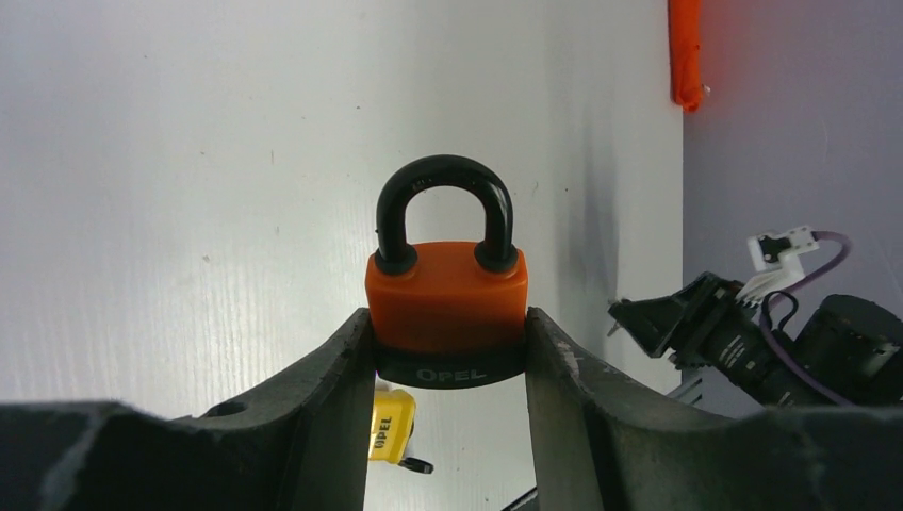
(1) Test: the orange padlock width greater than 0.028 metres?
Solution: Yep
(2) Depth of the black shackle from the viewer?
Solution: Approx. 0.105 metres
